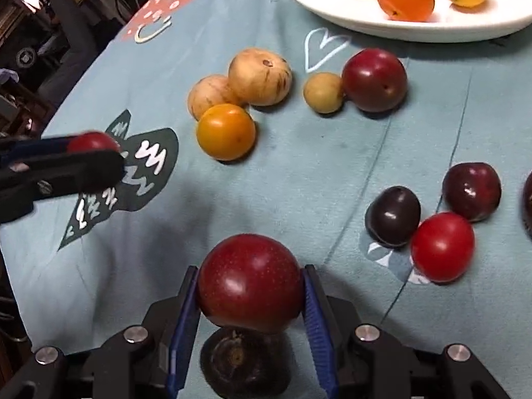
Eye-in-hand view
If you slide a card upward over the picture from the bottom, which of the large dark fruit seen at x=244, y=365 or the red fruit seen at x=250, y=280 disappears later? the red fruit
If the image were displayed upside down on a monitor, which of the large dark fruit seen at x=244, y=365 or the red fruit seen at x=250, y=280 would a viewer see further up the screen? the large dark fruit
